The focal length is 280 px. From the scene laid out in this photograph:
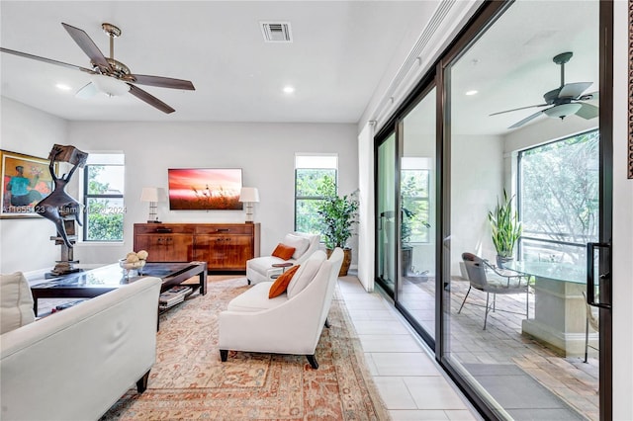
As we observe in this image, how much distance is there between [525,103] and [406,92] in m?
1.67

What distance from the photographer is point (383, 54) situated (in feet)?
10.1

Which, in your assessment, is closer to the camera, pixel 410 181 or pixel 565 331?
pixel 565 331

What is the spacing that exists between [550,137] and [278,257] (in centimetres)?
361

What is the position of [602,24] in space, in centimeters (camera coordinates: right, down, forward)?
(96, -62, 95)

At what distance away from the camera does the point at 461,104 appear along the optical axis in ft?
6.35

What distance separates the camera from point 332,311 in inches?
128

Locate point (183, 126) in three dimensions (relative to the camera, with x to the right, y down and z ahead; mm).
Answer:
(-2570, -1615, 5504)

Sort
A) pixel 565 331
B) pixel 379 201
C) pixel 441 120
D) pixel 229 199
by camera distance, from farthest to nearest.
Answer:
pixel 229 199 > pixel 379 201 > pixel 441 120 > pixel 565 331

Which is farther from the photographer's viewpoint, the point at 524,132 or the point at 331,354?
the point at 331,354

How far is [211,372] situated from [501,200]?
7.08 feet

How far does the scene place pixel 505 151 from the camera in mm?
1465

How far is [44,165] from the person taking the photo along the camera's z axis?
492cm

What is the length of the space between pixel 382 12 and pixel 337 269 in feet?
7.18

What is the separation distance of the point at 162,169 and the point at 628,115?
240 inches

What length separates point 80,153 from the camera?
3.55 m

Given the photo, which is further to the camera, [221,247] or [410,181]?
[221,247]

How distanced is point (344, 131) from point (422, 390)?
459cm

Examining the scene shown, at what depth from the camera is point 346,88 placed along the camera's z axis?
393 cm

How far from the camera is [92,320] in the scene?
4.16ft

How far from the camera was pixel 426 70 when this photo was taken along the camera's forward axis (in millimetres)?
2371

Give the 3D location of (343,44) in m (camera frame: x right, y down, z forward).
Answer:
(0.28, -1.68, 2.89)

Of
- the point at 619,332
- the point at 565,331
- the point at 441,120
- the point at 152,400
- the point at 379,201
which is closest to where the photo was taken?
the point at 619,332
